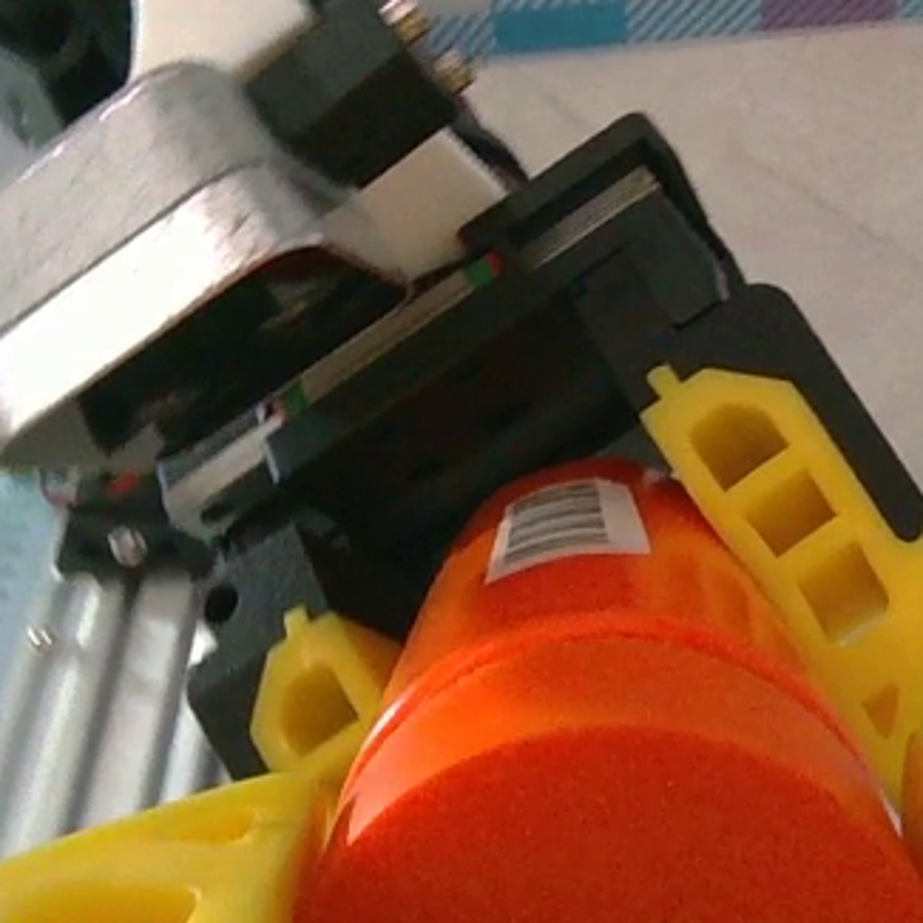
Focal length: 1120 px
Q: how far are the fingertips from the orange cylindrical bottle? 2.9 centimetres
